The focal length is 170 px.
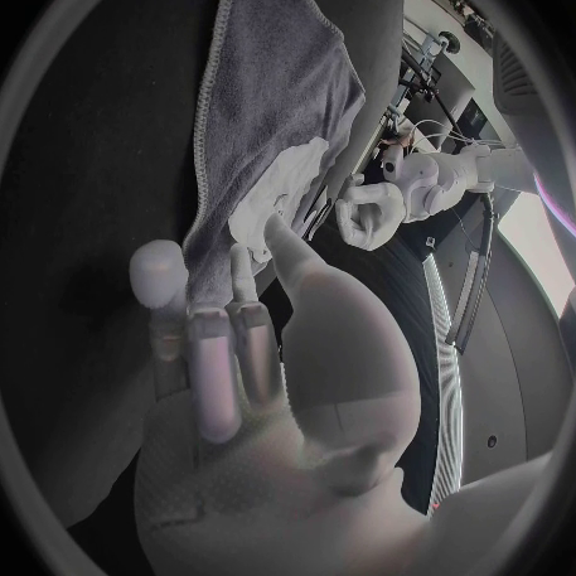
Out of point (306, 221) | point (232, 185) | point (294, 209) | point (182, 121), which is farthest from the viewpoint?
point (306, 221)

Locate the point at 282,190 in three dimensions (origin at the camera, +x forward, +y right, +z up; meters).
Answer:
(0.188, -0.005, 0.091)

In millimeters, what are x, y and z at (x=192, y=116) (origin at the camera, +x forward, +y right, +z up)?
(60, -47, 69)

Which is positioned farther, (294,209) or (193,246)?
(294,209)

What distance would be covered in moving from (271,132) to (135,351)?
7.10 inches

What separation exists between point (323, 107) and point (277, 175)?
80 millimetres

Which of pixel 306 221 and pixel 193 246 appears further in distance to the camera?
pixel 306 221

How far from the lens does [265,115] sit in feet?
0.314

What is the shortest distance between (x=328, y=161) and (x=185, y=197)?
253 millimetres

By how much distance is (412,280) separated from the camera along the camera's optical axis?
1.681 m

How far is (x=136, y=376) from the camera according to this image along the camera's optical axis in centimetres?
11.9

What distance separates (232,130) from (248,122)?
0.53 inches

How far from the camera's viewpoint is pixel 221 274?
184mm

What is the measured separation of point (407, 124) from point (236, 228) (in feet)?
4.670

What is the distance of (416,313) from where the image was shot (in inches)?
57.11

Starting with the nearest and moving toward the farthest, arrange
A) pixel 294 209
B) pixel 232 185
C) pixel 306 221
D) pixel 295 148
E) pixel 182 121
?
1. pixel 182 121
2. pixel 232 185
3. pixel 295 148
4. pixel 294 209
5. pixel 306 221

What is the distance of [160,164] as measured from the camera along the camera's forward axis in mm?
61

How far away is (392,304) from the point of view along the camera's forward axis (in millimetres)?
1388

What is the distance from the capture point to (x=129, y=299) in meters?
0.082

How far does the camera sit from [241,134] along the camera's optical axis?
0.300 feet

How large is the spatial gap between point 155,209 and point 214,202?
0.121 ft

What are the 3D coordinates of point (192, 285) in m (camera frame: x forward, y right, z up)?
(0.142, -0.088, 0.002)

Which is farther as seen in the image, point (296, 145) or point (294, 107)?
point (296, 145)
